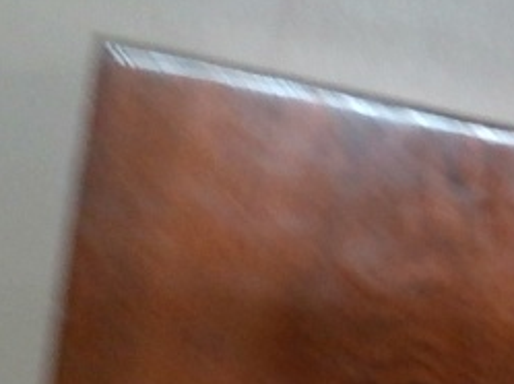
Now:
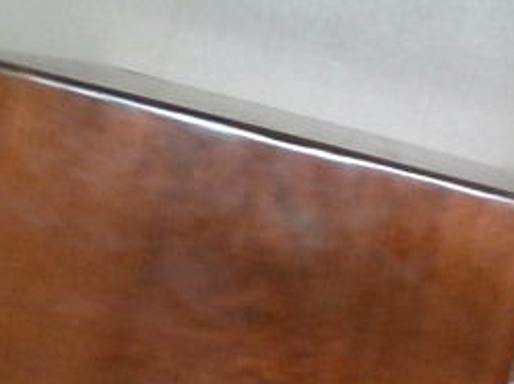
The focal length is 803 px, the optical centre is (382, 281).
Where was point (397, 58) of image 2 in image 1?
[494, 60]
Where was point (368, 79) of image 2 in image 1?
[467, 81]
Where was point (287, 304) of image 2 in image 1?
[457, 276]
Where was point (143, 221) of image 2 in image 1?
[320, 203]
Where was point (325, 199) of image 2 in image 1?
[492, 173]
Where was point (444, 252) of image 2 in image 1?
out of view
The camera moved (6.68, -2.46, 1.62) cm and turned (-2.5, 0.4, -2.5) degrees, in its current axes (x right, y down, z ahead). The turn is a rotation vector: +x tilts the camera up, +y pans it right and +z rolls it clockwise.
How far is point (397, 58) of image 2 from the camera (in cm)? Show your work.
In image 1: (494, 60)
Lens distortion: small
With the camera's turn undone = (494, 60) rotated by (2.5, -0.4, 2.5) degrees = (500, 27)
Disparity in x = 500 − 397 = 103 px
Pixels from centre = 500 − 382 = 118 px
Depth = (focal length × move right − pixels from centre × move ahead) / disparity = (803 × 6.68 − 118 × 1.62) / 103 = (5364.04 − 191.16) / 103 = 5172.88 / 103 = 50.2 cm
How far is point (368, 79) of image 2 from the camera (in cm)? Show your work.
In image 1: (467, 81)
Lens distortion: small
With the camera's turn undone = (467, 81) rotated by (2.5, -0.4, 2.5) degrees = (472, 47)
Disparity in x = 472 − 368 = 104 px
Pixels from centre = 472 − 382 = 90 px
Depth = (focal length × move right − pixels from centre × move ahead) / disparity = (803 × 6.68 − 90 × 1.62) / 104 = (5364.04 − 145.8) / 104 = 5218.24 / 104 = 50.2 cm
